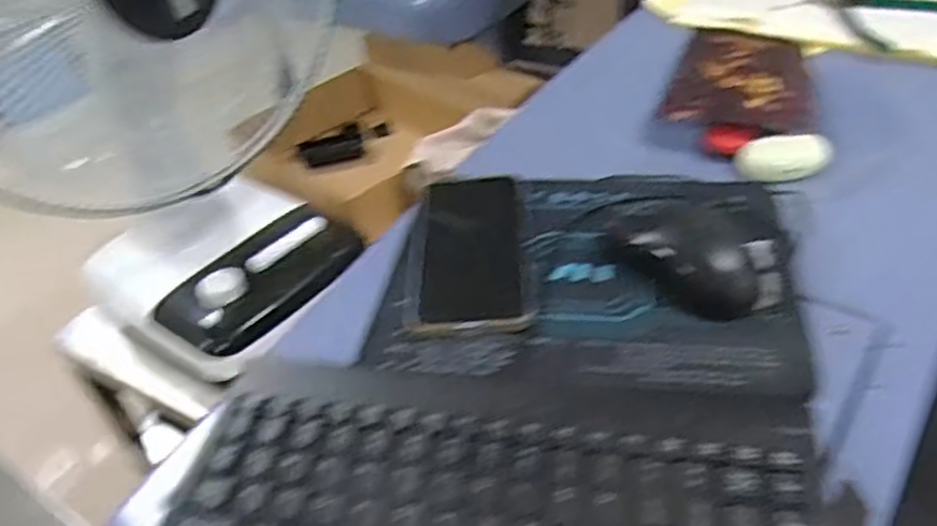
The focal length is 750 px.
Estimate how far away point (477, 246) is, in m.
0.501
